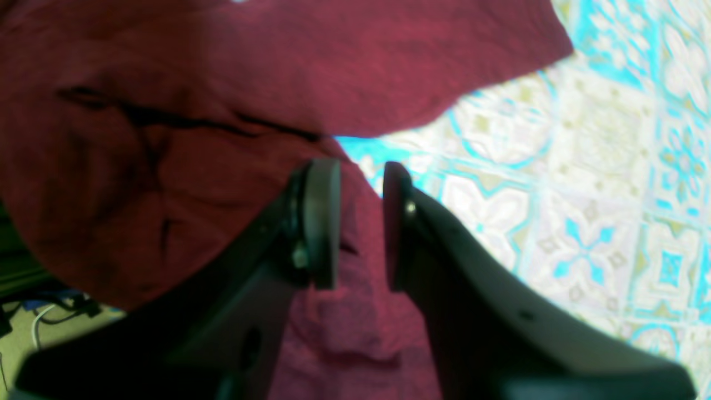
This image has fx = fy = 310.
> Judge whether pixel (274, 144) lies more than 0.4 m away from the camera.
Nope.
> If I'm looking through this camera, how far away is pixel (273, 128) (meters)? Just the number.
0.183
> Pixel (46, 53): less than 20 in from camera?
Yep.
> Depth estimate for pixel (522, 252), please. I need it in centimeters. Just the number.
21.8
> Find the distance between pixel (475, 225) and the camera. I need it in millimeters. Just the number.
211
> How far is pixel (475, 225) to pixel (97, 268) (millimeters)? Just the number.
228
